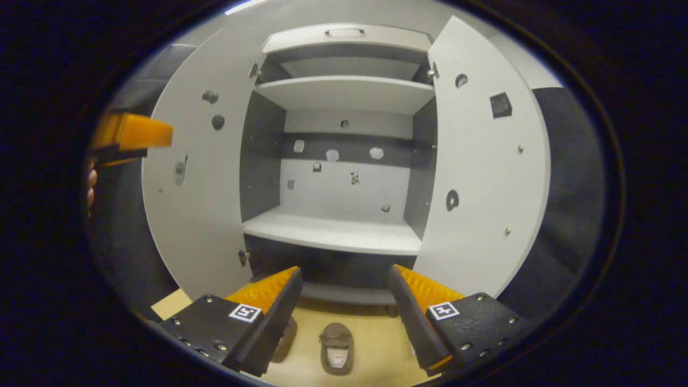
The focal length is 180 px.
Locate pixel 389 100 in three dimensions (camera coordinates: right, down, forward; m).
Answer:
(0.135, -0.333, 0.437)

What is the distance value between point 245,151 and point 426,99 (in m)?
0.53

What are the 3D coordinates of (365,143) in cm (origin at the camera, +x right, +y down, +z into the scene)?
(7.6, -22.5, 60.9)

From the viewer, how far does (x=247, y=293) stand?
0.09m

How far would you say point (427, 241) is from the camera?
35.9 cm

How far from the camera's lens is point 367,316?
48.9 cm

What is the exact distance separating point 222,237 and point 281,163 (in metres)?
0.41

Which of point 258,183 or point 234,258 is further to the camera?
point 258,183

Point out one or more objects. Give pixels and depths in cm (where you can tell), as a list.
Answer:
- wooden floor (375, 349)
- low shelf (333, 231): 49.4 cm

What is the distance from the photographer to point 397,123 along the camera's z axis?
22.90 inches

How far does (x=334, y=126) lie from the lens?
23.83 inches

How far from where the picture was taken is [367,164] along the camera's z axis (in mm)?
624

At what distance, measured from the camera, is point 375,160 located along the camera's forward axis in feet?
2.03

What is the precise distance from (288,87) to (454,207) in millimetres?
519

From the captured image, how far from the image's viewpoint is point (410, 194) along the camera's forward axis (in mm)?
585

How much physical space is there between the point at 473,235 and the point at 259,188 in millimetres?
570

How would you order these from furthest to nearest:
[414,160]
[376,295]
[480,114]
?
[414,160] → [376,295] → [480,114]

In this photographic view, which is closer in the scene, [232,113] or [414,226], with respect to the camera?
[232,113]
